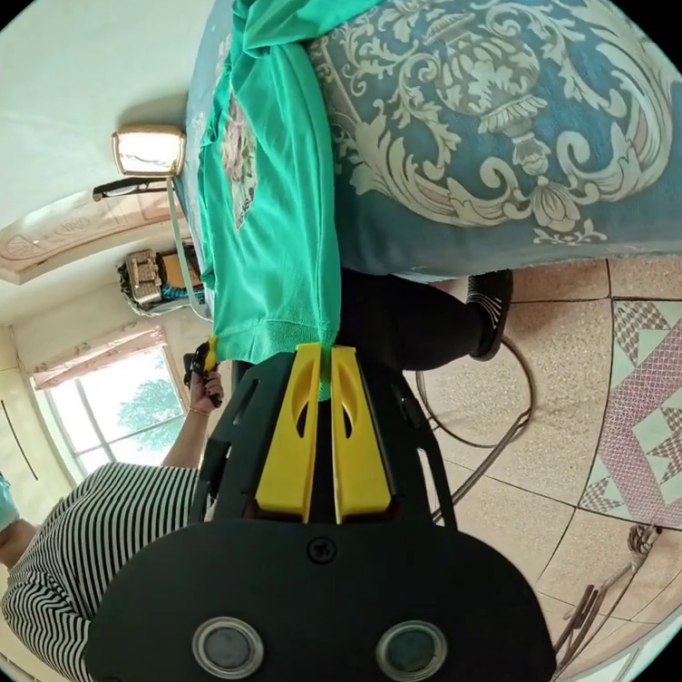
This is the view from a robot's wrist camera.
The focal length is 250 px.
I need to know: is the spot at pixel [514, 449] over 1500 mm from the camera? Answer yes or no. no
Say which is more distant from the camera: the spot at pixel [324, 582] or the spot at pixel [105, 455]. The spot at pixel [105, 455] is the farther one.
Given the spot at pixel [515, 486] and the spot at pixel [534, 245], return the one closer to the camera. The spot at pixel [534, 245] is nearer the lens.
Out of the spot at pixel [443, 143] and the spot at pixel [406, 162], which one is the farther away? The spot at pixel [406, 162], I'd say.
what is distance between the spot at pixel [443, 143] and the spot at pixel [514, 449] About 1043 mm, straight-line.
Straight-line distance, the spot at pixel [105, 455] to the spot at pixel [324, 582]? Straight line: 5486 mm.
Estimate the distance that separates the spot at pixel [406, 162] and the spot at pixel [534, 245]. approx 130 mm
